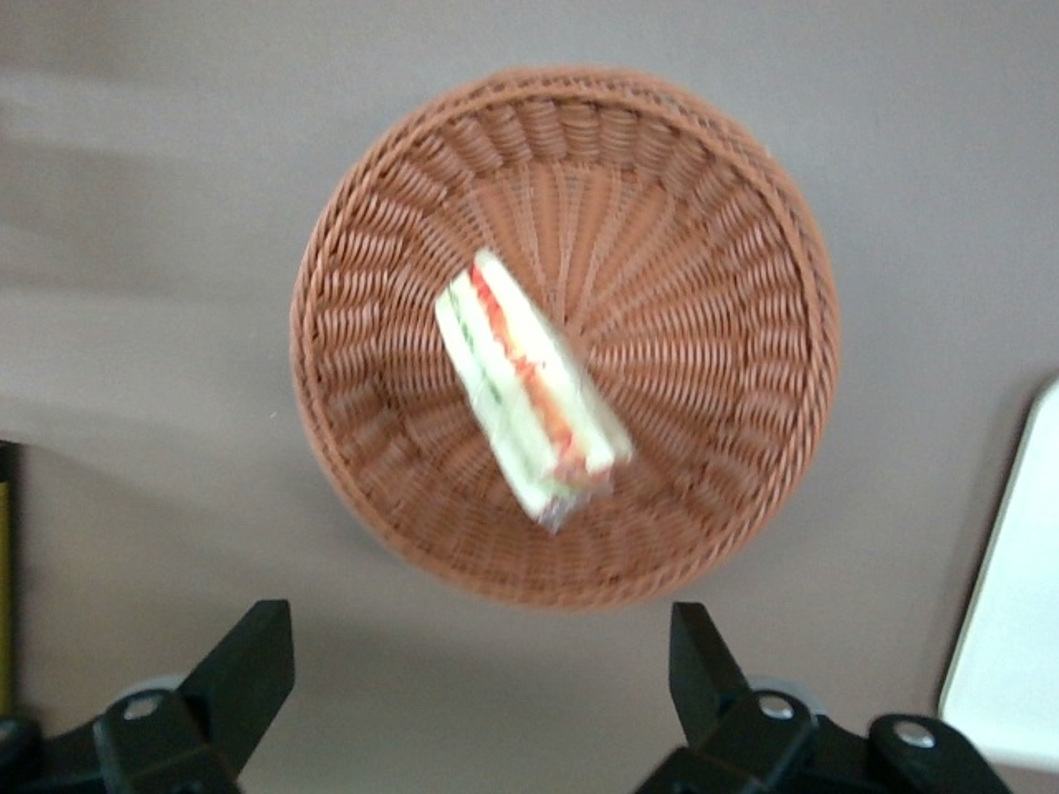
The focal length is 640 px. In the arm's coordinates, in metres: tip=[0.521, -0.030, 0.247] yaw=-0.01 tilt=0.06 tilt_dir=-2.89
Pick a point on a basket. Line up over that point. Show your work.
Basket: at (656, 232)
Going straight down, the gripper lands at: (523, 468)
Gap right in the image ≈ 0.071 m
Gap up in the image ≈ 0.111 m
Image right, in the arm's axes = (cos(yaw), sin(yaw)) = (cos(-0.01), sin(-0.01)) = (1.000, -0.010)
Image up, in the arm's axes = (-sin(yaw), cos(yaw)) = (0.010, 1.000)
Move = gap right * image right + gap up * image up = 0.071 * (1.000, -0.010) + 0.111 * (0.010, 1.000) = (0.072, 0.110) m
New position = tip + move = (0.521, -0.030) + (0.072, 0.110) = (0.593, 0.080) m
Distance to move = sqrt(0.072^2 + 0.110^2) = 0.131 m
Already lined up (within 0.02 m)? 0.131 >= 0.02, so no
